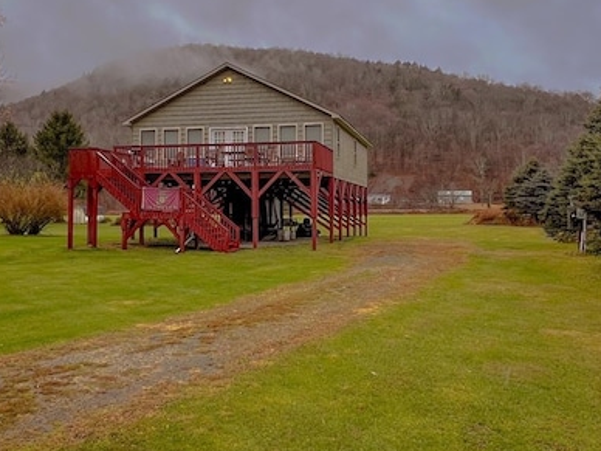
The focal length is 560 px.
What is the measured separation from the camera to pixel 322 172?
78.9 ft

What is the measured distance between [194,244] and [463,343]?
666 inches

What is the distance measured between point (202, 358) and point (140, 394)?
1447mm

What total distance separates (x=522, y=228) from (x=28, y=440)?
129ft

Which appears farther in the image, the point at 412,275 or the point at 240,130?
the point at 240,130

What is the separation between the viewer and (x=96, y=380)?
6.78 m

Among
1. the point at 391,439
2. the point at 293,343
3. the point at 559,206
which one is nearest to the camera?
the point at 391,439

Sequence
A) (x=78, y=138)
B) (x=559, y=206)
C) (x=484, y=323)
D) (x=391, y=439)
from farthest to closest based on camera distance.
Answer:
(x=78, y=138) → (x=559, y=206) → (x=484, y=323) → (x=391, y=439)

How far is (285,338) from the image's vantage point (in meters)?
8.65

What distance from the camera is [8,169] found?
57880 millimetres

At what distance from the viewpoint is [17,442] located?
200 inches

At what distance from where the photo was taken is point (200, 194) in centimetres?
2187

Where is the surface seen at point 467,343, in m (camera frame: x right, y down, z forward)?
(2.47, 1.72, 8.52)

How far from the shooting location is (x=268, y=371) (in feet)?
23.2

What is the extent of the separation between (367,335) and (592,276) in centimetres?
1013

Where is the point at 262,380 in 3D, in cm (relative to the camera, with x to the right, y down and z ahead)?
(-44, 178, 672)

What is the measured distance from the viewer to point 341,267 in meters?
17.1

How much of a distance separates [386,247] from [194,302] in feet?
45.4

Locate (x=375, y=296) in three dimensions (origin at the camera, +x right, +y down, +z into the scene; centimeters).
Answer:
(161, 150, 1223)

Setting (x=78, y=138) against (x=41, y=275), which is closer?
(x=41, y=275)

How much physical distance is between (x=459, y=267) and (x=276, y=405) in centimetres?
1265

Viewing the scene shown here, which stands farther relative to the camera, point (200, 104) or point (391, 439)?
point (200, 104)

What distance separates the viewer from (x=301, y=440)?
5.15m
